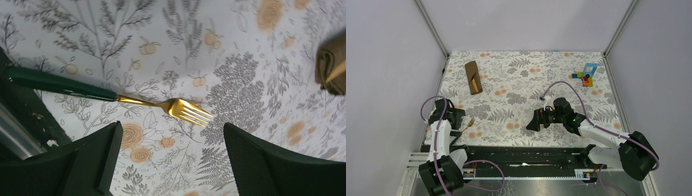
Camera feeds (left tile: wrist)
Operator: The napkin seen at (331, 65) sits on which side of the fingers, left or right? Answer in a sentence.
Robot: Aligning the TCP with the napkin seen at (331, 65) requires a shift to the right.
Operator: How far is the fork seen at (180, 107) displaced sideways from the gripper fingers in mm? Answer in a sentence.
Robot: The lateral move that lines the hand up with the fork seen at (180, 107) is 9 millimeters to the right.
